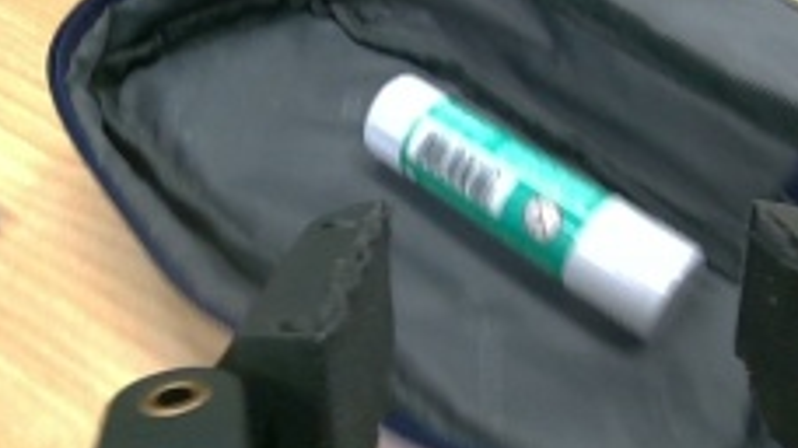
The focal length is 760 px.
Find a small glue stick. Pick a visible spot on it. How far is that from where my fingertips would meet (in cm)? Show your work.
Where the fingertips would meet: pixel (566, 257), depth ≈ 11.2 cm
Small glue stick: pixel (624, 260), depth ≈ 17.8 cm
Forward = object depth - fingertip depth = 17.8 - 11.2 = 6.6 cm
Right of the fingertips ≈ 1.9 cm
Down from the fingertips ≈ 0.5 cm
Distance = √(forward² + right² + down²) = √(6.6² + 1.9² + 0.5²) = 6.9 cm
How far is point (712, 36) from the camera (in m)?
0.20
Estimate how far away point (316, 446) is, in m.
0.07
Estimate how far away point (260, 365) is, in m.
0.07
